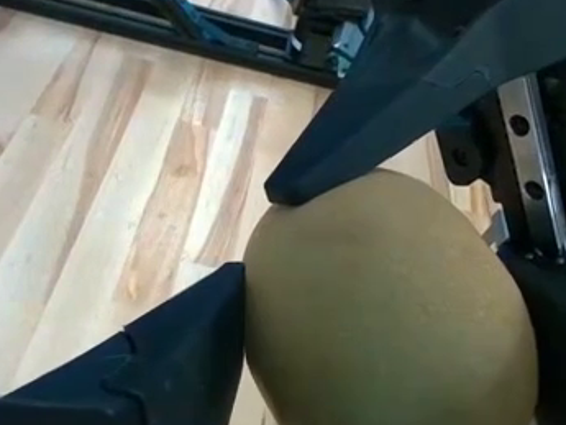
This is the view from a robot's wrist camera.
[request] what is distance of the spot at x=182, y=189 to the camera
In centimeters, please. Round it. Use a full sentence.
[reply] Relative to the camera, the spot at x=182, y=189 sits at a depth of 52 centimeters.
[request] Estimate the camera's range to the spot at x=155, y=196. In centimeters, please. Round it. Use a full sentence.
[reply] From the viewpoint of this photo, the spot at x=155, y=196 is 51 centimeters away.
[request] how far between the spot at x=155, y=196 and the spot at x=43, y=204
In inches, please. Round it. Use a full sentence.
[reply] The spot at x=155, y=196 and the spot at x=43, y=204 sit about 4 inches from each other.
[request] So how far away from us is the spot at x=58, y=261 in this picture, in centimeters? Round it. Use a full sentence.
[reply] The distance between the lens and the spot at x=58, y=261 is 45 centimeters.
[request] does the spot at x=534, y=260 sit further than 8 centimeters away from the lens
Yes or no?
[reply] Yes
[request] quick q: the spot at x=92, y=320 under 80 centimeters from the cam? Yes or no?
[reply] Yes
